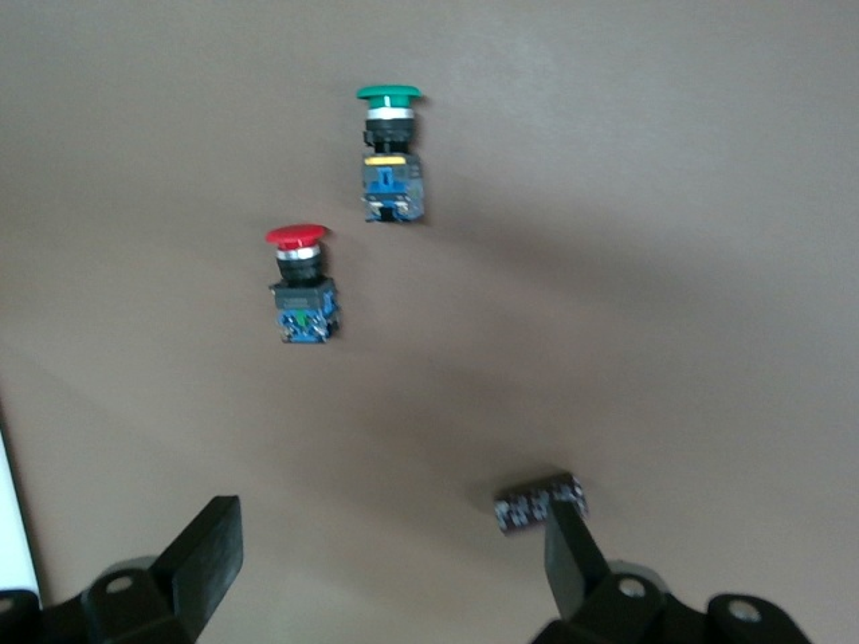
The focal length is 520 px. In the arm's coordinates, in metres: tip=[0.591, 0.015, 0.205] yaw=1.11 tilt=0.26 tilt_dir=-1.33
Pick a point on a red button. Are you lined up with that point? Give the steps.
Red button: pixel (299, 235)
Where the gripper would land: (475, 325)
Gap right in the picture: about -0.111 m
Gap up in the picture: about 0.066 m
Picture right, in the arm's axes = (cos(yaw), sin(yaw)) = (cos(1.11), sin(1.11)) = (0.445, 0.896)
Picture up, in the arm's axes = (-sin(yaw), cos(yaw)) = (-0.896, 0.445)
Move = gap right * picture right + gap up * picture up = -0.111 * (0.445, 0.896) + 0.066 * (-0.896, 0.445) = (-0.109, -0.070) m
Goal = tip + move = (0.591, 0.015) + (-0.109, -0.070) = (0.482, -0.055) m
Distance to move = sqrt((-0.109)^2 + (-0.070)^2) = 0.130 m
Lined up (within 0.02 m)? 0.130 >= 0.02, so no
